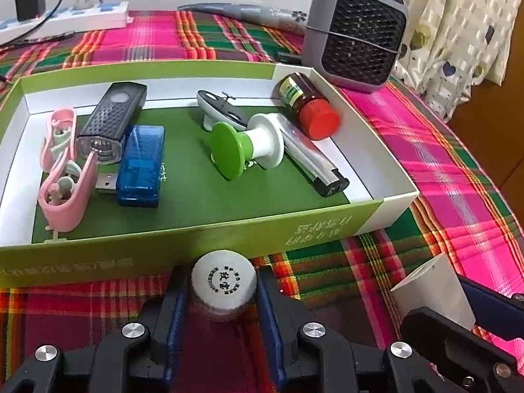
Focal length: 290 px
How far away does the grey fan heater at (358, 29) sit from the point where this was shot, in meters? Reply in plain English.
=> The distance from the camera to the grey fan heater at (358, 29) is 0.238 m.
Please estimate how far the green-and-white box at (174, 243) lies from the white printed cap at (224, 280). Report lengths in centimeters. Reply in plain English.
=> In the real scene, the green-and-white box at (174, 243) and the white printed cap at (224, 280) are separated by 2.5 cm, point to point.
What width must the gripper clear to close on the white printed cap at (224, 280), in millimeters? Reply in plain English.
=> To fit around the white printed cap at (224, 280), the fingers should spread 26 mm.
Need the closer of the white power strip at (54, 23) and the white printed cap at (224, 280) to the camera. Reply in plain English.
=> Between the white power strip at (54, 23) and the white printed cap at (224, 280), the lens is nearest to the white printed cap.
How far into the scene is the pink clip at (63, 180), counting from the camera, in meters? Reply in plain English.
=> In this image, the depth of the pink clip at (63, 180) is roughly 0.134 m.
